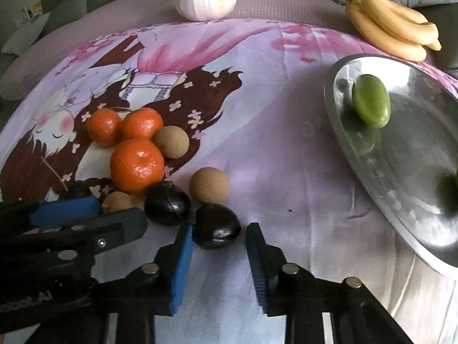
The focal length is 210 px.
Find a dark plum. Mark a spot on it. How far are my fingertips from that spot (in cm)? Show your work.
Where the fingertips would meet: pixel (219, 230), depth ≈ 12.9 cm
Dark plum: pixel (215, 223), depth ≈ 12.0 cm
Ahead = object depth - fingertip depth = 12.0 - 12.9 = -0.9 cm
Right of the fingertips ≈ -0.2 cm
Down from the fingertips ≈ -0.7 cm
Total distance = √(ahead² + right² + down²) = √((-0.9)² + (-0.2)² + (-0.7)²) = 1.2 cm
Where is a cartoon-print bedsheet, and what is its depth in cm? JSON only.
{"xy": [283, 149], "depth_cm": 15.3}
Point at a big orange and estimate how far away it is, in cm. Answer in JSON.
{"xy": [136, 165], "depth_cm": 13.7}
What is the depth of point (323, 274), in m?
0.10
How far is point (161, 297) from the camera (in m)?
0.07
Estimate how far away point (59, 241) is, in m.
0.07
